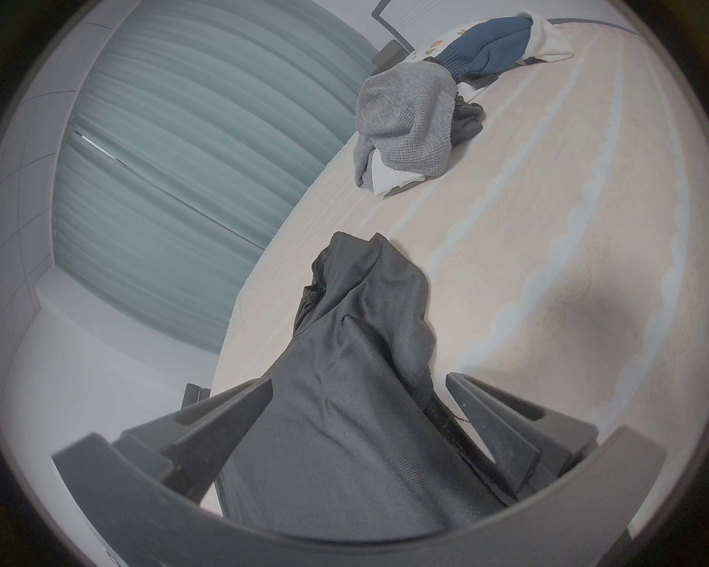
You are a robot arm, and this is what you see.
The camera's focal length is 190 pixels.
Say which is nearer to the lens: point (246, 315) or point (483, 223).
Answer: Point (483, 223)
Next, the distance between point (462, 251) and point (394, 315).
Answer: 7 centimetres
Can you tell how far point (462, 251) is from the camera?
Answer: 13 centimetres
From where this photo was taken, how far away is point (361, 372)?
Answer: 13 centimetres
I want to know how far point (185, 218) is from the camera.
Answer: 110 centimetres
